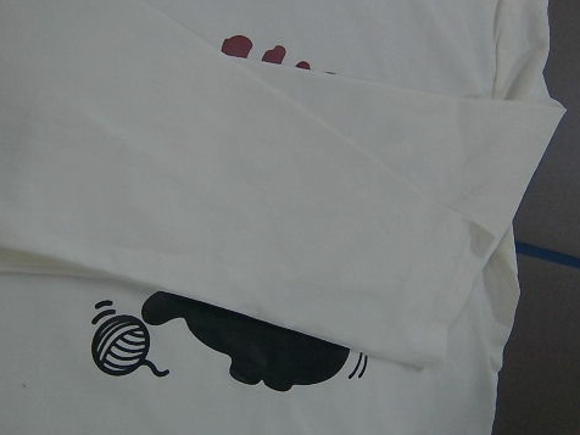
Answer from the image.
<question>The spot at pixel x=239, y=427 vs the spot at pixel x=507, y=362, which is nearer the lens? Tell me briefly.</question>
<answer>The nearer one is the spot at pixel x=239, y=427.</answer>
<question>Camera-wise, the spot at pixel x=362, y=258 or the spot at pixel x=573, y=21, which is closer? Tell me briefly.</question>
<answer>The spot at pixel x=362, y=258 is nearer the lens.</answer>
<question>Would you say the spot at pixel x=534, y=34 is behind the spot at pixel x=189, y=141, depth-wise, from the camera's view? Answer yes or no.</question>
<answer>Yes.</answer>
<question>Estimate depth: the spot at pixel x=473, y=27. Use inches. No need to be exact. Tell me briefly.</question>
<answer>Somewhere near 18 in.</answer>
<question>I'd like to know the distance between the spot at pixel x=362, y=258 and the spot at pixel x=473, y=27. Use inches. No need to be exact. Tell me briefly.</question>
<answer>I'd say 8 in.</answer>
